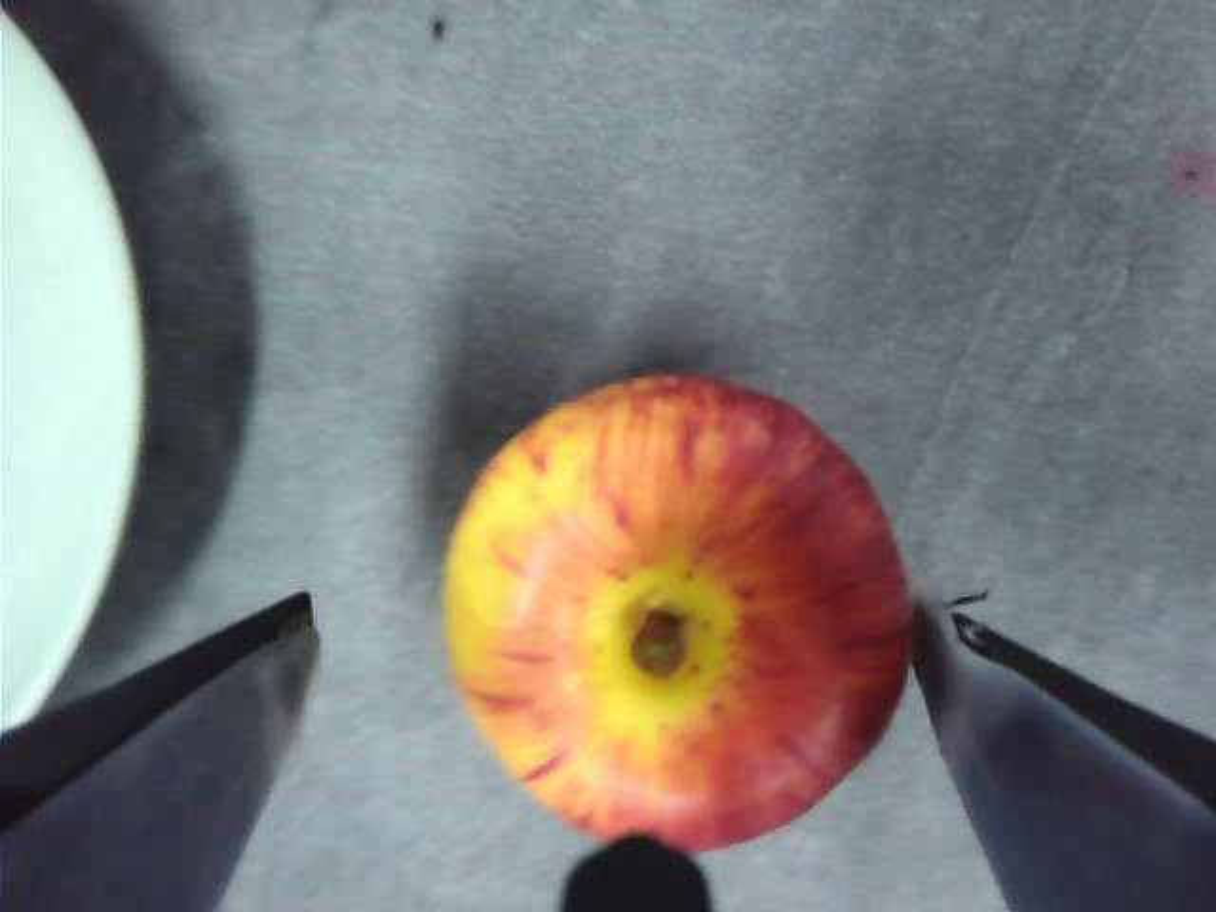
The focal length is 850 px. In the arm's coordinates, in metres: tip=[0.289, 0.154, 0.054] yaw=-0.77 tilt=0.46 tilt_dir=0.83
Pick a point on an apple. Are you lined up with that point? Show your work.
Apple: at (673, 608)
Where the gripper would land: (622, 618)
Error right in the image ≈ 0.007 m
Error up in the image ≈ 0.003 m
Image right, in the arm's axes = (cos(yaw), sin(yaw)) = (cos(-0.77), sin(-0.77)) = (0.718, -0.696)
Image up, in the arm's axes = (-sin(yaw), cos(yaw)) = (0.696, 0.718)
Move = error right × image right + error up × image up = 0.007 × (0.718, -0.696) + 0.003 × (0.696, 0.718) = (0.007, -0.003) m
Goal = tip + move = (0.289, 0.154) + (0.007, -0.003) = (0.296, 0.151) m
Length of the move = √(0.007² + (-0.003)²) = 0.008 m
Lined up (within 0.02 m)? 0.008 < 0.02, so yes
